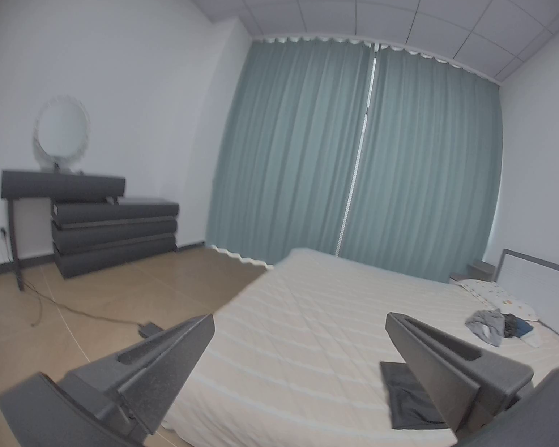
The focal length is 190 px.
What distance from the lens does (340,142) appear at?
177.1 centimetres

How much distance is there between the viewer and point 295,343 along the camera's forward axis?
0.493 meters

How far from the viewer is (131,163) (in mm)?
1594

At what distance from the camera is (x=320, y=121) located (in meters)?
1.817

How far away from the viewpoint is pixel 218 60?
1.695m

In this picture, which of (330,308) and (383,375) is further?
(330,308)

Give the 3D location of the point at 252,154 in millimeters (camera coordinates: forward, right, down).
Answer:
(2101, -315, -800)

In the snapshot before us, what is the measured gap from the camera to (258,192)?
6.926ft

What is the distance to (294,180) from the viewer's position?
1.960 m

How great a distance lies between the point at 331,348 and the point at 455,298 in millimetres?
1189

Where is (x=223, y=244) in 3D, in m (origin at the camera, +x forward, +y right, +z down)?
(2.319, -0.708, 0.256)

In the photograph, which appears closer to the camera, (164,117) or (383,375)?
(383,375)

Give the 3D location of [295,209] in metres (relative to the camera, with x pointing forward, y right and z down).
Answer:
(1.980, 0.173, -0.149)

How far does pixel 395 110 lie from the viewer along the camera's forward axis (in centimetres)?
154.6

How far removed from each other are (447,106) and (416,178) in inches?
37.89

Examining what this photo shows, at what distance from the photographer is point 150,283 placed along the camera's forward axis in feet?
4.217

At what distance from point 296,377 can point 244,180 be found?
6.683ft

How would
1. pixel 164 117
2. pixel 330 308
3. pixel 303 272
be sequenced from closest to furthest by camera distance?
pixel 330 308
pixel 303 272
pixel 164 117

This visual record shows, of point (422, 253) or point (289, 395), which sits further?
point (422, 253)

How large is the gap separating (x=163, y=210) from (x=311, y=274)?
160.0cm

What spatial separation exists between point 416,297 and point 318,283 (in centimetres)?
64.5

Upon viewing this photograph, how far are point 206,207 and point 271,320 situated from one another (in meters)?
1.998

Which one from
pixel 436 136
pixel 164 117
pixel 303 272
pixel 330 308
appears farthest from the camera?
pixel 164 117
